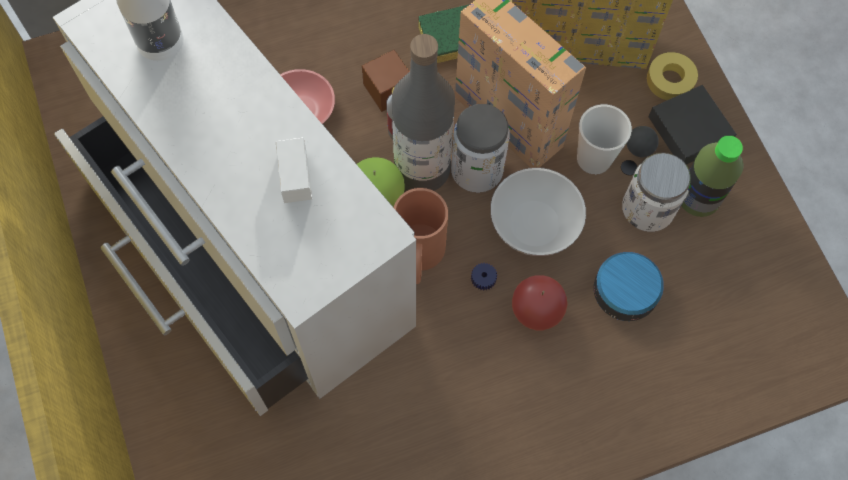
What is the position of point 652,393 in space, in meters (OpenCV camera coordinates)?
(0.286, 0.192, 1.288)

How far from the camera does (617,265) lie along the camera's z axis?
1315mm

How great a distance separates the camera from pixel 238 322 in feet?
4.262

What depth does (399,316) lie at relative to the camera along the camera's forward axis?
1.230 m

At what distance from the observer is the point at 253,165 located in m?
1.079

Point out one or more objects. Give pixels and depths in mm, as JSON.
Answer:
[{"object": "cube", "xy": [383, 77], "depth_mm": 1398}, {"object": "cup", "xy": [602, 134], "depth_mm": 1393}]

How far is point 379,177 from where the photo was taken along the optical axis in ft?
4.333

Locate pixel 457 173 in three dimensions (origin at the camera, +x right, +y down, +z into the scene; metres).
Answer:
(0.044, -0.088, 1.363)

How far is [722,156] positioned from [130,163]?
2.519 ft

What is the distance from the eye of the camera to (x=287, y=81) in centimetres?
143.3

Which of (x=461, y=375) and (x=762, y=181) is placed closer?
(x=461, y=375)

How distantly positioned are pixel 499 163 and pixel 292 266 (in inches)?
15.36

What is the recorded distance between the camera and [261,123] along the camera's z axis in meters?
1.098

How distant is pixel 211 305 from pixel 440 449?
34.1cm

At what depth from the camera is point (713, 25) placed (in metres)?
2.210

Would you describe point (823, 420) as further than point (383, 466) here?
Yes

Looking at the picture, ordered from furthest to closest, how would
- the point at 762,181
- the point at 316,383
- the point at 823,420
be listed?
the point at 823,420 → the point at 762,181 → the point at 316,383

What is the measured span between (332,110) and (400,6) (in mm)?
197
